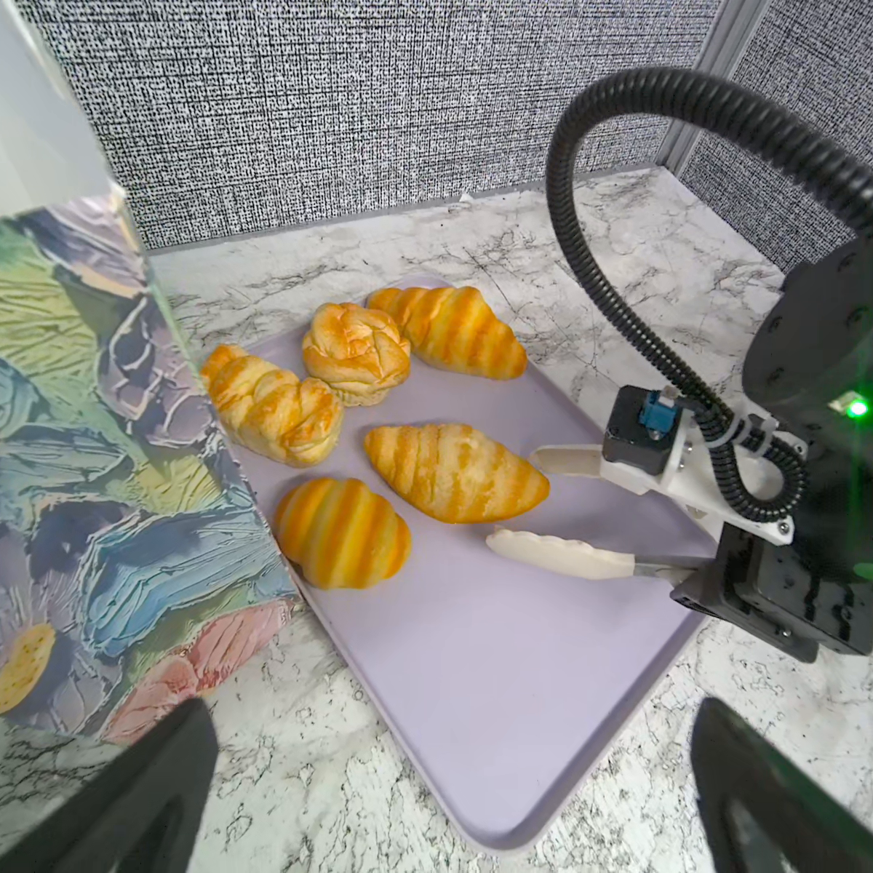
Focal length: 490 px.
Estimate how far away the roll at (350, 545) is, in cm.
30.6
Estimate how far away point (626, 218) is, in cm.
63.0
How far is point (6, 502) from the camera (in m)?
0.136
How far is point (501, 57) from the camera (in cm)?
53.7
